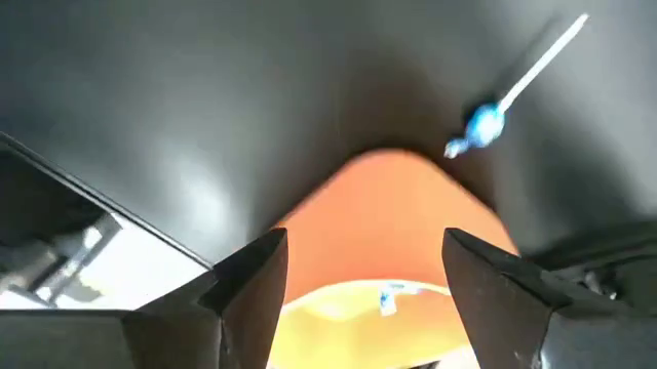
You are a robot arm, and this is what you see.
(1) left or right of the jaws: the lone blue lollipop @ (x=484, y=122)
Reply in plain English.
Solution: Hmm, right.
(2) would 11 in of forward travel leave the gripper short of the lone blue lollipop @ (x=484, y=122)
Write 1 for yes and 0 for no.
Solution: 0
